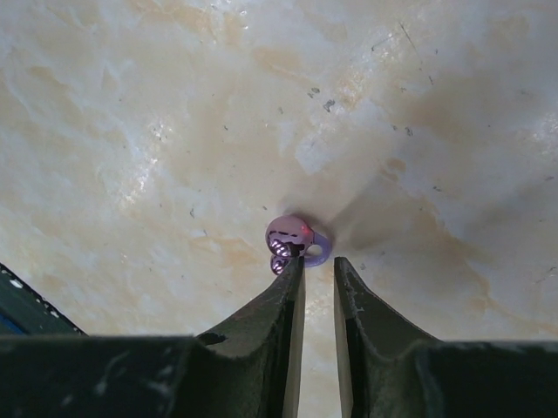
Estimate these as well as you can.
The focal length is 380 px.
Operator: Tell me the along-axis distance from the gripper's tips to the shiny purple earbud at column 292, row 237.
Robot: approximately 0.7cm
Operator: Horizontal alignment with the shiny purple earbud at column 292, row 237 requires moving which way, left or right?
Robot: left
